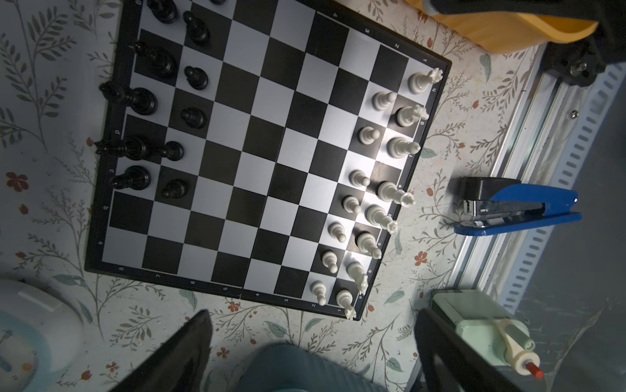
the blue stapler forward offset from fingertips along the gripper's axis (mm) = 158
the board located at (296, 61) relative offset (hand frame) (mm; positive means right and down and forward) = (-12, -100, +165)
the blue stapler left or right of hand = right
